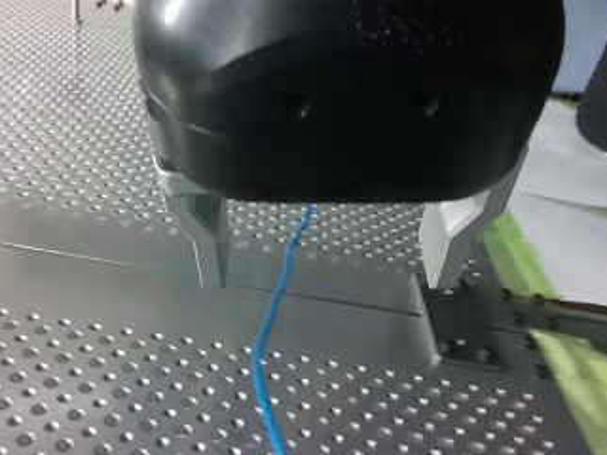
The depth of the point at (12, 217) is 45.3 cm.
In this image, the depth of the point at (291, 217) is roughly 54.1 cm.
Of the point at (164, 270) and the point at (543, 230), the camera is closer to the point at (164, 270).
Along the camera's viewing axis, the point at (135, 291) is 41.2 cm out.
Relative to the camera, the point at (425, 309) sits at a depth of 46.0 cm.
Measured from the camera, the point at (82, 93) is 67.4 cm away.
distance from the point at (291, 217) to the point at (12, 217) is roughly 23.7 cm
